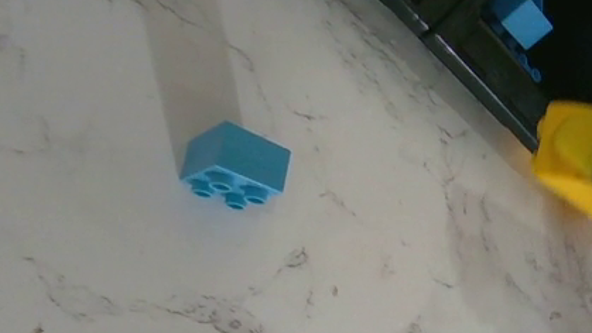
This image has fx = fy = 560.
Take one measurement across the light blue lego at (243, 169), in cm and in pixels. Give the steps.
Physical size ≈ 4.3 cm
Endpoints: (187, 149), (284, 184)
Size in the image = sqrt((284 - 187)^2 + (184 - 149)^2) = 103 px
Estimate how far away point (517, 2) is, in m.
0.309
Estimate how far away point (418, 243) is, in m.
0.312
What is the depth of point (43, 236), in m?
0.196
